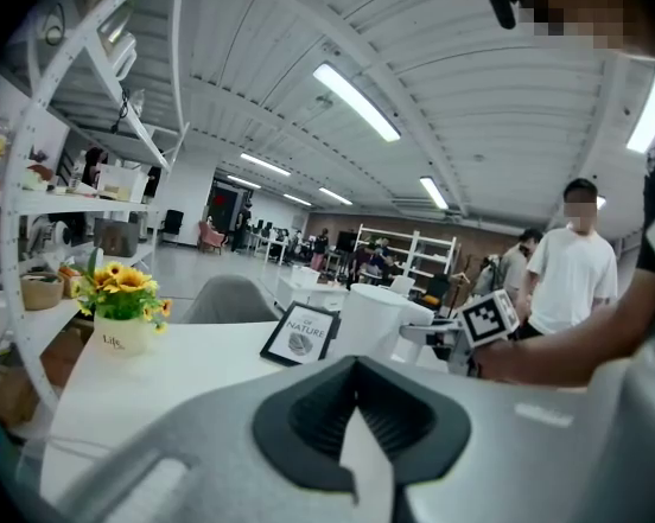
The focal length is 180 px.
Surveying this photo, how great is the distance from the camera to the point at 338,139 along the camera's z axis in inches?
108.37

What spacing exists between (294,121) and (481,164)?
116.51 inches

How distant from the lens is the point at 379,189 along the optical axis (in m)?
4.09

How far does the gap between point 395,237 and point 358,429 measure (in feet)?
15.16

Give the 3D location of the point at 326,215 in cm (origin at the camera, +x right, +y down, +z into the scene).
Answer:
(-2.9, -143.6, 546.5)

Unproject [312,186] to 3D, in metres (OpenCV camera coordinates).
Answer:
(-0.432, -2.067, 4.777)

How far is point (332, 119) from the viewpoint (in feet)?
7.44

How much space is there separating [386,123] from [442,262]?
331.7 centimetres

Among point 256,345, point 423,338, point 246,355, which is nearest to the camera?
point 423,338

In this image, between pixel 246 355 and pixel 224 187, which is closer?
pixel 246 355

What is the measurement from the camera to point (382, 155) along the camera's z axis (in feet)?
9.38

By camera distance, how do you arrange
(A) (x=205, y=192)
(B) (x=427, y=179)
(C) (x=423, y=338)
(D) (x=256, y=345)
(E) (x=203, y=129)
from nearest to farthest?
(C) (x=423, y=338)
(D) (x=256, y=345)
(B) (x=427, y=179)
(E) (x=203, y=129)
(A) (x=205, y=192)

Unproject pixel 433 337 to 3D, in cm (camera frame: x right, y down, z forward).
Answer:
(18.5, 13.5, 26.6)

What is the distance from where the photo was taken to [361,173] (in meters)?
3.68

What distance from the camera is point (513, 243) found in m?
2.64

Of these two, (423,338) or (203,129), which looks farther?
(203,129)

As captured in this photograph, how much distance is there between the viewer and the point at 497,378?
0.532 feet

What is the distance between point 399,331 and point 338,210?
17.372 ft

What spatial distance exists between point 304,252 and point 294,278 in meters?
2.57

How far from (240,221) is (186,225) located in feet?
4.87

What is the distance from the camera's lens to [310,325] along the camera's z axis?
0.49 meters

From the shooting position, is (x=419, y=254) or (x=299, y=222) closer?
(x=419, y=254)

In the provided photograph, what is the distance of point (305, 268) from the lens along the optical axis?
2485 mm
